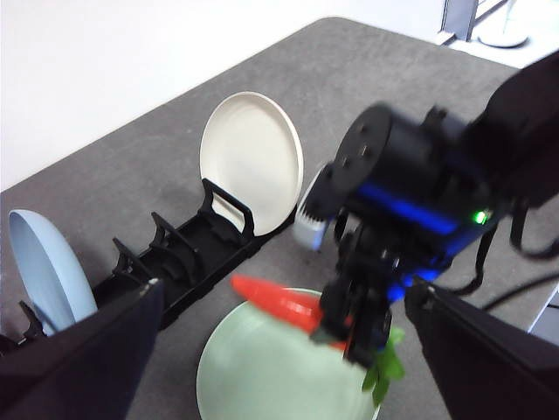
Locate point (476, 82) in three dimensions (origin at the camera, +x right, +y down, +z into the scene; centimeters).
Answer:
(37.0, -24.8, 77.5)

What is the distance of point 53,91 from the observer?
70.2 centimetres

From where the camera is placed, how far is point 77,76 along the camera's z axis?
71.7cm

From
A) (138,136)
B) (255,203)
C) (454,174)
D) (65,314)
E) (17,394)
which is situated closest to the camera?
(17,394)

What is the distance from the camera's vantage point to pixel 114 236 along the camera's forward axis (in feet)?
2.02

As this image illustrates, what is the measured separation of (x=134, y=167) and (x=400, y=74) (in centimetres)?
55.9

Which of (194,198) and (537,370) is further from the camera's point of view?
(194,198)

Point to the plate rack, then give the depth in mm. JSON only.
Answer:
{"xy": [184, 263], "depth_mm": 536}

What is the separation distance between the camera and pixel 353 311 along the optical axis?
0.958 ft

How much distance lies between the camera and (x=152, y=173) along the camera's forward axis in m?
0.70

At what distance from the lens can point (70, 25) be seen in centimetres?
66.8

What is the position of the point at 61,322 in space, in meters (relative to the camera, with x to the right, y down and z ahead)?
(-0.264, 0.132, 0.469)

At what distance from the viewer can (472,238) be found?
27.2 centimetres

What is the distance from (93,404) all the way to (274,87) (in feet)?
2.67

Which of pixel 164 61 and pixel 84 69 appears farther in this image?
pixel 164 61

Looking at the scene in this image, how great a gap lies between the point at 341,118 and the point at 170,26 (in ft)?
1.26

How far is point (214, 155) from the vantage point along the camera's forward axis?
0.60m

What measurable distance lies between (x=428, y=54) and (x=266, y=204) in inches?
22.18
